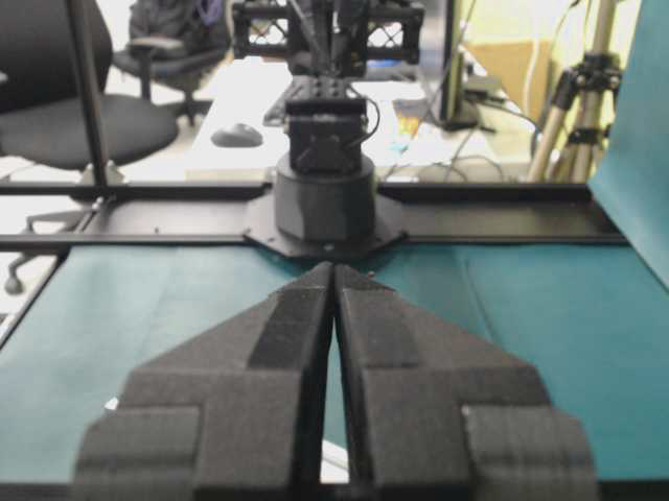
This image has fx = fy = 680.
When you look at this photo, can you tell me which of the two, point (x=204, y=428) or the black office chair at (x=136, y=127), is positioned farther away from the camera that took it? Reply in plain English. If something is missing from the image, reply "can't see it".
I'd go with the black office chair at (x=136, y=127).
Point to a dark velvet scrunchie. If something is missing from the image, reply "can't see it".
can't see it
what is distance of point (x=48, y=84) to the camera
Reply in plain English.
207.4 cm, roughly.
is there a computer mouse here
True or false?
true
